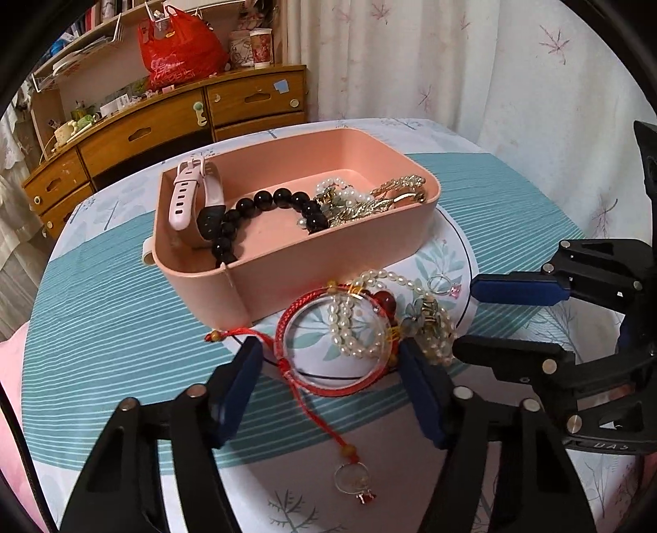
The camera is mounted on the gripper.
The pink watch @ (192, 193) has a depth from the camera of 13.2 centimeters.
The pink box @ (287, 270) has a depth from the camera of 11.7 centimeters.
The wooden desk @ (156, 130) has a depth from the camera of 57.9 centimeters.
